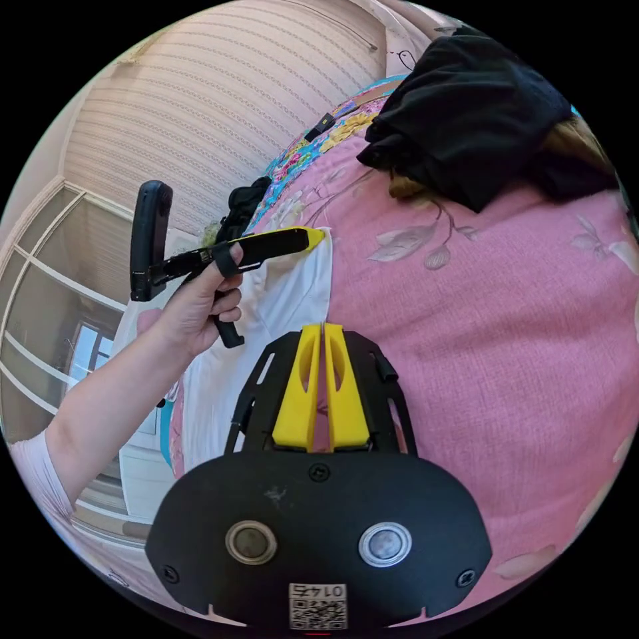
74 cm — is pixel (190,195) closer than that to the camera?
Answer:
No.
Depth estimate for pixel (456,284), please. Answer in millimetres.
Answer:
It's about 81 mm away.
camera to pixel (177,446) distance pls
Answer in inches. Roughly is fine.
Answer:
Roughly 15 in.
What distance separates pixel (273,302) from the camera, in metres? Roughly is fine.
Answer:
Somewhere near 0.21 m.
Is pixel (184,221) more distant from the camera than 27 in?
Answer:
Yes.
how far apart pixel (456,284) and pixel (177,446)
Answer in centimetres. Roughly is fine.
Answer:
About 69 cm, straight-line.
